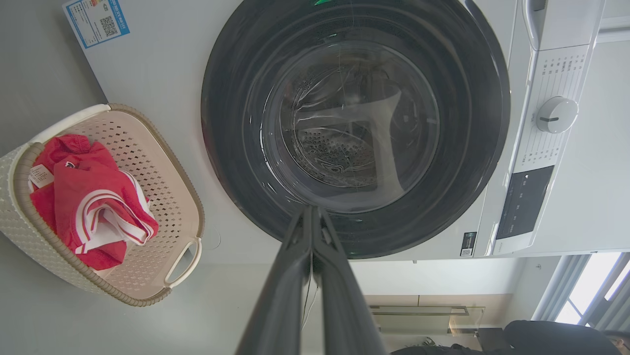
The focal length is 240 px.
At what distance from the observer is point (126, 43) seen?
0.351 m

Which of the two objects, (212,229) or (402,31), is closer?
(402,31)

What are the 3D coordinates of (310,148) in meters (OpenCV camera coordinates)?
(-0.011, -0.078, 0.444)

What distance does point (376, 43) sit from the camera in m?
0.339

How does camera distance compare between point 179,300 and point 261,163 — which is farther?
point 179,300

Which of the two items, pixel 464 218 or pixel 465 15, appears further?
pixel 464 218

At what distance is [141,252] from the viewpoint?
1.441 feet

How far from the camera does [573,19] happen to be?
0.281m

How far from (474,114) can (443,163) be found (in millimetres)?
80

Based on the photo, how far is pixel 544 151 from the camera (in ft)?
1.213

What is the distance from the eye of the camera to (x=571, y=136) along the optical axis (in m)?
0.357

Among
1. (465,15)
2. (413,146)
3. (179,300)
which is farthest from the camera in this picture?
(179,300)

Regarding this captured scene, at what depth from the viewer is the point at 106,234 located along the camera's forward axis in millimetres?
331

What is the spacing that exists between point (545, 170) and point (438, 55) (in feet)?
0.887

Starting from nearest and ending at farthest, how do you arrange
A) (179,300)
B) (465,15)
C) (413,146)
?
1. (465,15)
2. (413,146)
3. (179,300)

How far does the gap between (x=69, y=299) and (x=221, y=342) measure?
0.498 m

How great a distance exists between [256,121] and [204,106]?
0.079 m

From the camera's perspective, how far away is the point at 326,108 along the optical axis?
41.2 centimetres

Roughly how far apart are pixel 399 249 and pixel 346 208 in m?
0.122

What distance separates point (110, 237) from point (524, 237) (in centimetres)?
71.0

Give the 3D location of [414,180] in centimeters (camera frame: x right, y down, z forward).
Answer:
(16.4, -1.7, 40.4)

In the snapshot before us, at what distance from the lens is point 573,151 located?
368mm

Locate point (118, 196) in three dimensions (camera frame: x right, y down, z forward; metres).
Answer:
(-0.287, 0.008, 0.339)
